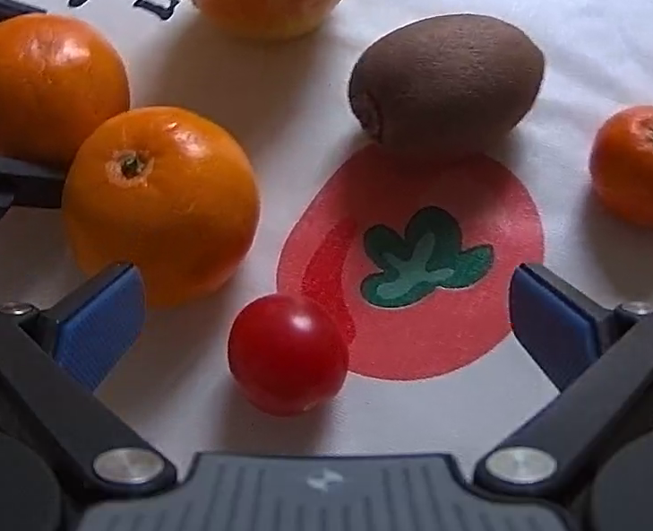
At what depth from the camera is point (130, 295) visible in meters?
0.124

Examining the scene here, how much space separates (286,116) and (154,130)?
67 mm

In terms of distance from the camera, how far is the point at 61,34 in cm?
19.8

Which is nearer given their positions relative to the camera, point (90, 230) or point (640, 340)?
point (640, 340)

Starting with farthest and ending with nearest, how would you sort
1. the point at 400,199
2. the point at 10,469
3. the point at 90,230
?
the point at 400,199, the point at 90,230, the point at 10,469

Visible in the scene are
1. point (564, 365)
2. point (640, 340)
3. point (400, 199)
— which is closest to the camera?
point (640, 340)

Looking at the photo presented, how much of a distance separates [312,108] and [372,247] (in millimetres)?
59

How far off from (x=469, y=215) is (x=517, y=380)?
0.185ft

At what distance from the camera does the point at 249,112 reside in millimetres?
236

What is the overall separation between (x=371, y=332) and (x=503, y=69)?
9.0 centimetres

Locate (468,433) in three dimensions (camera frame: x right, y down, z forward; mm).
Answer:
(39, 49, 182)

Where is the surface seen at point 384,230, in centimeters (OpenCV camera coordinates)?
(1.8, -1.1, 21.2)

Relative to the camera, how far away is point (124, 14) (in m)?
0.263

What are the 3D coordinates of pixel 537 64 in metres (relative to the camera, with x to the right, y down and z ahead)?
(0.070, -0.064, 0.204)

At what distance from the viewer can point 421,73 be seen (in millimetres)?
196

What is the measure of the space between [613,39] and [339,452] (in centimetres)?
18.7

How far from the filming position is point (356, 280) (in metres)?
0.205

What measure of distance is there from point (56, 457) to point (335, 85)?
0.195 m

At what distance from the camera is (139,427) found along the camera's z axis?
189mm

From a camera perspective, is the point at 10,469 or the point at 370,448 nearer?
the point at 10,469

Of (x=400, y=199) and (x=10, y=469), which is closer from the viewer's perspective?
(x=10, y=469)

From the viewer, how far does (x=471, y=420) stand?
0.603 ft

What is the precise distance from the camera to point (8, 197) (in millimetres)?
184
